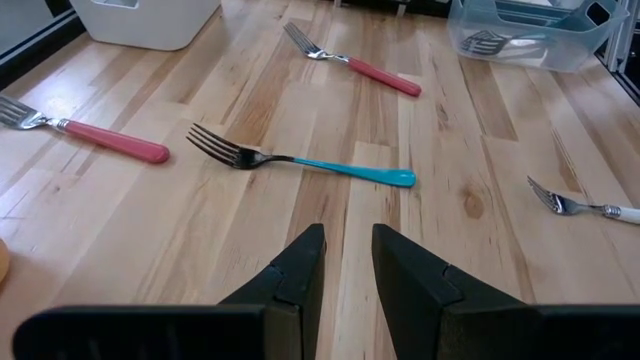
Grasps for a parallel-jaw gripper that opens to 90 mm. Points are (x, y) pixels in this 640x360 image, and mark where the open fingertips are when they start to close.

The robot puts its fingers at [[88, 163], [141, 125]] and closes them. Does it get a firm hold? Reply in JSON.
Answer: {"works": true}

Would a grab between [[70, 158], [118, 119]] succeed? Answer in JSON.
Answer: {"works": true}

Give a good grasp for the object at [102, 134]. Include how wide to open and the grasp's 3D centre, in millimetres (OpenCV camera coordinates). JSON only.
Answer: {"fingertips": [[94, 154], [122, 129]], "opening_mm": 36, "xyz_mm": [-192, -38, 288]}

